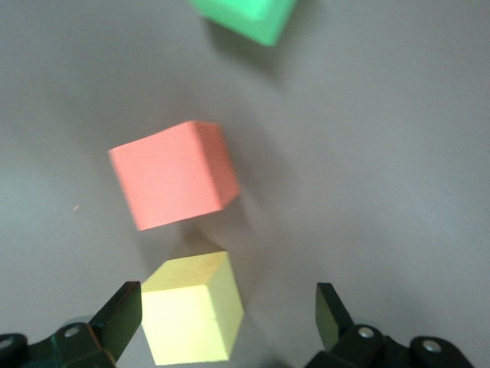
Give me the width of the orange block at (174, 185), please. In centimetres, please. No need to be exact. Somewhere near 8 centimetres.
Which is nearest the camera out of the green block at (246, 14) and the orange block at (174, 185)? The green block is closer to the camera.
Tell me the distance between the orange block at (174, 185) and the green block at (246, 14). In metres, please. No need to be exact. Close to 0.11 metres.
